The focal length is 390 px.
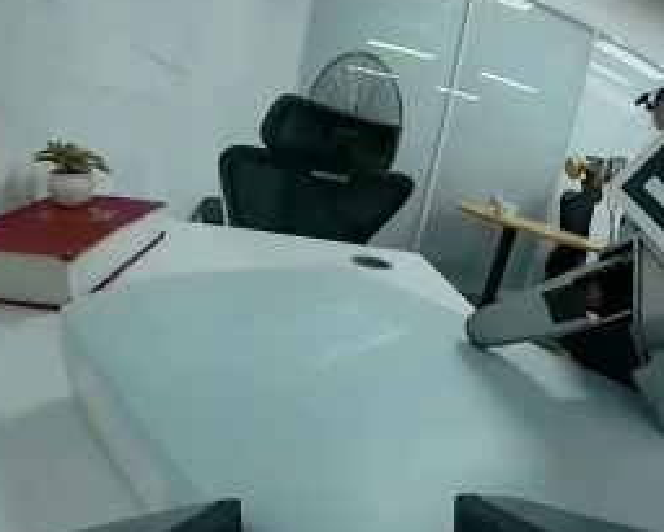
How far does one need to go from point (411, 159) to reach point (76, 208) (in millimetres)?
2554

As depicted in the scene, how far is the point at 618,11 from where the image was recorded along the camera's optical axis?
8.055ft

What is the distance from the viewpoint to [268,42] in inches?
94.35

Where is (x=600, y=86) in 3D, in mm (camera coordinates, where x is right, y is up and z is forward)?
(2107, 1479, 2655)

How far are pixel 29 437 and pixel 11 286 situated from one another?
17.6cm

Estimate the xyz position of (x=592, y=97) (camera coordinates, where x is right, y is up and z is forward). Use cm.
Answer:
(203.6, 138.5, 267.7)

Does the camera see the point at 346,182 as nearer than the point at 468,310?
No

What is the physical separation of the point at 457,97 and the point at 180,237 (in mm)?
2621

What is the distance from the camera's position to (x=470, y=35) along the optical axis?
2.51m

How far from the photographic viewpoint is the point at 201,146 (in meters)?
1.39

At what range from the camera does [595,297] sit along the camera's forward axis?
19.5 cm

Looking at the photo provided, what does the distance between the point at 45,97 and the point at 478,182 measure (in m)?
2.84

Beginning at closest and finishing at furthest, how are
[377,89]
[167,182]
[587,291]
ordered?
[587,291]
[167,182]
[377,89]

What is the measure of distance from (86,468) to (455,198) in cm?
295.1

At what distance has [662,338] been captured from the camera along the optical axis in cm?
16.0

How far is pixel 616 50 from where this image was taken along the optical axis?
2.56 m

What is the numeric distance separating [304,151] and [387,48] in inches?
80.45

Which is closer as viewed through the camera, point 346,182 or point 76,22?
point 76,22

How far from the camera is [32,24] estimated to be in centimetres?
38.3

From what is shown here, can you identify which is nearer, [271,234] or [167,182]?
[271,234]

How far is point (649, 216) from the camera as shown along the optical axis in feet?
0.54

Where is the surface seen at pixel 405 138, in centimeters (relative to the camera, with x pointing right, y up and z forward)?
(51.4, 90.2, 270.0)

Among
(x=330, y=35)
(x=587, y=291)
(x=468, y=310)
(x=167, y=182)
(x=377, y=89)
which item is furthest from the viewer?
(x=330, y=35)
